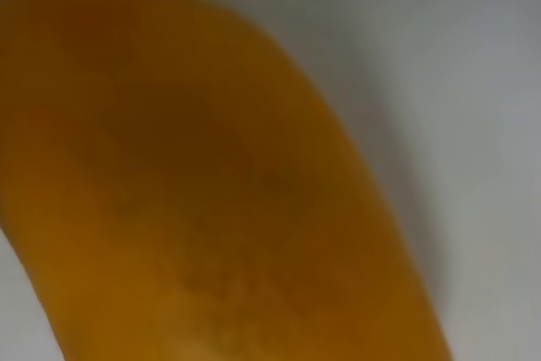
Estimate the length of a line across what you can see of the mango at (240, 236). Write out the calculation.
Actual size: about 5.8 cm
Edges: (53, 330), (368, 173)
Apparent size = sqrt((368 - 53)^2 + (330 - 173)^2) = 352 px
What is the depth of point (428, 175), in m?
0.18
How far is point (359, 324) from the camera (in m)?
0.14
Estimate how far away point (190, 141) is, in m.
0.13
